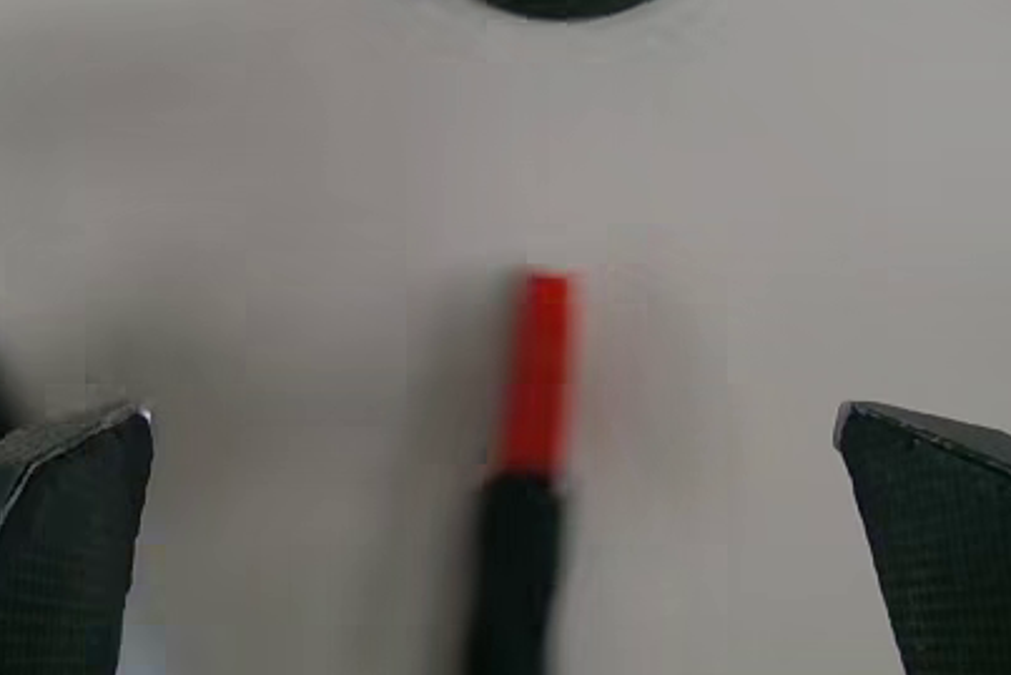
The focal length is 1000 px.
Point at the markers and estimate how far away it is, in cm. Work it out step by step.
Location: (513, 495)
Edge pixels: (470, 606), (555, 612)
Apparent size = √((555 − 470)² + (612 − 606)²) = 85 px
True size ≈ 1.3 cm
Depth = focal length × true size ÷ apparent size = 1000 × 1.3 ÷ 85 = 15.3 cm
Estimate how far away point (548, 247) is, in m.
0.173
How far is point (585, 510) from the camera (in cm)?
15.4
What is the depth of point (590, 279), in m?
0.170
